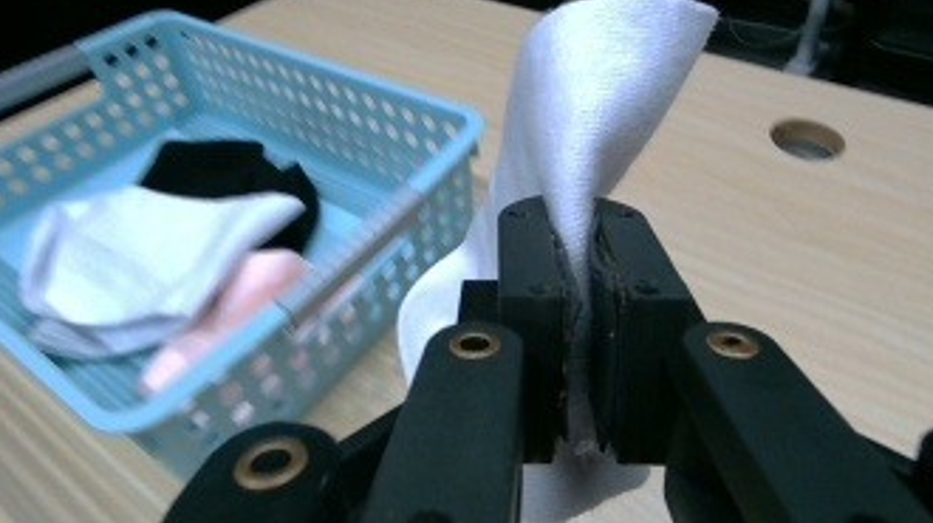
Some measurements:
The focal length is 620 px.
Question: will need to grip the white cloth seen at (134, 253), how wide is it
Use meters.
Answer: 0.131 meters

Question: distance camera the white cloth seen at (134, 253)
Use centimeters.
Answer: 32.8 centimeters

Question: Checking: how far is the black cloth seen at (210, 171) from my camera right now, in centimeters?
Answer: 40.4 centimeters

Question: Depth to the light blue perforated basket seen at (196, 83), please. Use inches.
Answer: 18.2 inches

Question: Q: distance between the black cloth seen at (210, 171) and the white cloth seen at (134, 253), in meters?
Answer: 0.091 meters

